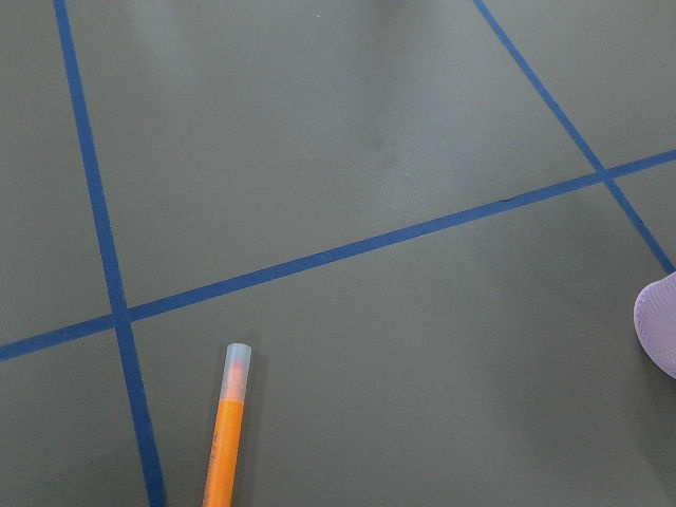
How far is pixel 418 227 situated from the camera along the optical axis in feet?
1.256

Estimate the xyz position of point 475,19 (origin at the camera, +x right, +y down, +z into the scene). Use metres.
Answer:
(0.140, -0.240, 0.497)

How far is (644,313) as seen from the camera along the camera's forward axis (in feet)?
1.168

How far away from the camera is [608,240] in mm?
395

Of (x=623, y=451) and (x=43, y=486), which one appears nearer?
(x=43, y=486)

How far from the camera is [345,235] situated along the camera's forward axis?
0.373m

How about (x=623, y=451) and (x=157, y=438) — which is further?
(x=623, y=451)

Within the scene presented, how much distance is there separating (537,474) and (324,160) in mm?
273

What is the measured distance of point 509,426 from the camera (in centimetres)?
32.1

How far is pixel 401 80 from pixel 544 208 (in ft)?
0.561

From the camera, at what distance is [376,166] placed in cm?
40.4

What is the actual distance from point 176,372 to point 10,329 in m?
0.112

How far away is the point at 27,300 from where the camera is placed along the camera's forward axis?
1.068 ft

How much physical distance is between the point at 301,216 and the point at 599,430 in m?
0.255

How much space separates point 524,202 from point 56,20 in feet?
1.449

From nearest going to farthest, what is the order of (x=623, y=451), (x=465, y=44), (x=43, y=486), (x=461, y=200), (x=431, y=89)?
(x=43, y=486) < (x=623, y=451) < (x=461, y=200) < (x=431, y=89) < (x=465, y=44)

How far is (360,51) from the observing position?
1.512 ft

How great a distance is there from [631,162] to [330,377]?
33.1cm

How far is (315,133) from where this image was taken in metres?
0.412

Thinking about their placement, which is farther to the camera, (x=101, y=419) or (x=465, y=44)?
(x=465, y=44)

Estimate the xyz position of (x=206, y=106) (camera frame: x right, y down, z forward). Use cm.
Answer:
(-11.1, -12.6, 41.3)

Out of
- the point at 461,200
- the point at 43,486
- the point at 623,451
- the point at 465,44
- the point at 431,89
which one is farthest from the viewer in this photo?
the point at 465,44

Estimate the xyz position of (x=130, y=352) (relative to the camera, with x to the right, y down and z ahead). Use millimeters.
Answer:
(-135, 63, 318)
